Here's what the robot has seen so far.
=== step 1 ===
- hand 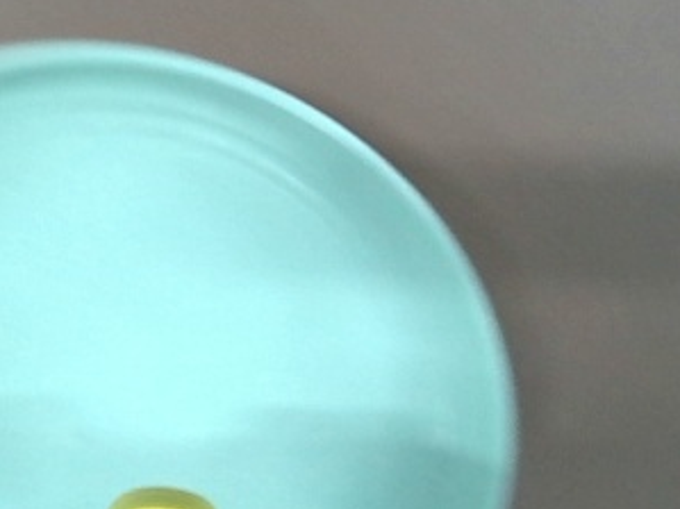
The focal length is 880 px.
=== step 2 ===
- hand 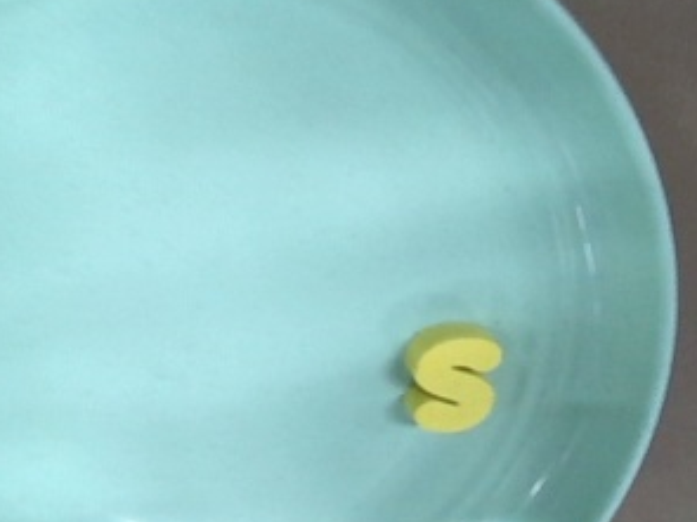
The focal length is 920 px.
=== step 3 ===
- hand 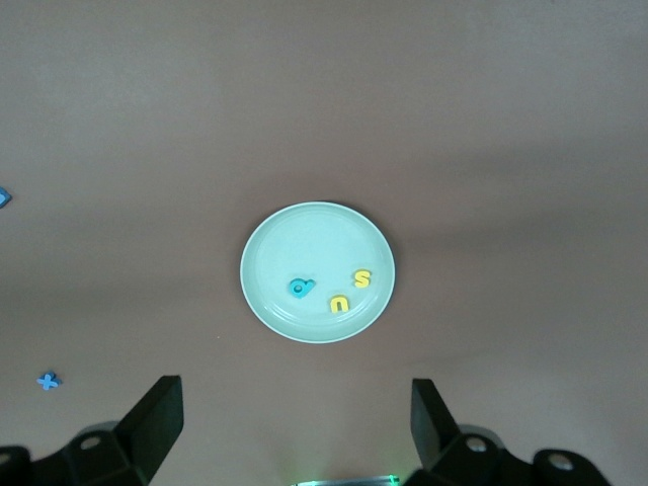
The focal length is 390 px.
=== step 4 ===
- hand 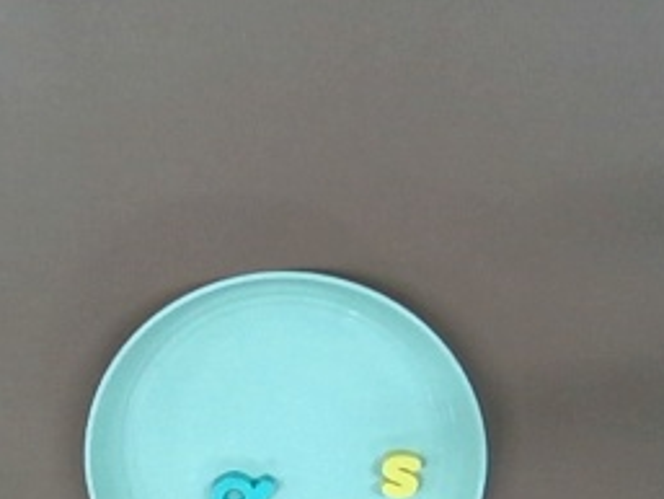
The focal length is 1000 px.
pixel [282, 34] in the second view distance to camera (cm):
17.7
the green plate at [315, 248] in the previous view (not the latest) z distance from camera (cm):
51.2
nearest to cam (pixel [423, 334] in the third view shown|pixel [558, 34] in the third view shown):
pixel [558, 34] in the third view shown
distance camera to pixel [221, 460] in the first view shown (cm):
23.4
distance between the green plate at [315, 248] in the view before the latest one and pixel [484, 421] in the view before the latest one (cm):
39.7
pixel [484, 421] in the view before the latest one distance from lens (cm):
61.7
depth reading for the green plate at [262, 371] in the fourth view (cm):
49.4
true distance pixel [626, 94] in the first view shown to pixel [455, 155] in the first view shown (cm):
4.3
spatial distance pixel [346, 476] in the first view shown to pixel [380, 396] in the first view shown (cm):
2.5
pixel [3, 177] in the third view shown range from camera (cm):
48.6
